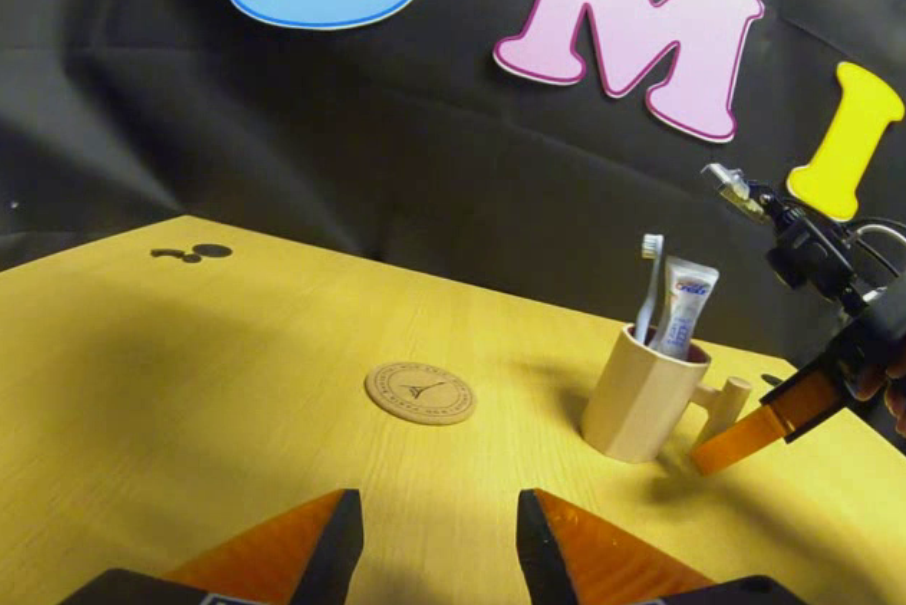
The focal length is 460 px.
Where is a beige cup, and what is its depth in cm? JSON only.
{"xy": [645, 388], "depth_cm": 30.6}
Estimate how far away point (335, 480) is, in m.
0.242
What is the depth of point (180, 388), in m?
0.275
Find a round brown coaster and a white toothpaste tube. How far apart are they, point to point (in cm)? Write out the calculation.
Round brown coaster: pixel (422, 393), depth ≈ 36.2 cm
White toothpaste tube: pixel (689, 278), depth ≈ 32.9 cm
Offset in the image plane ≈ 23.6 cm
Depth offset = 36.2 − 32.9 = 3.3 cm
Total distance = √(offset in the image plane² + depth offset²) = √(23.6² + 3.3²) = 23.8 cm
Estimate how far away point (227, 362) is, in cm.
32.6
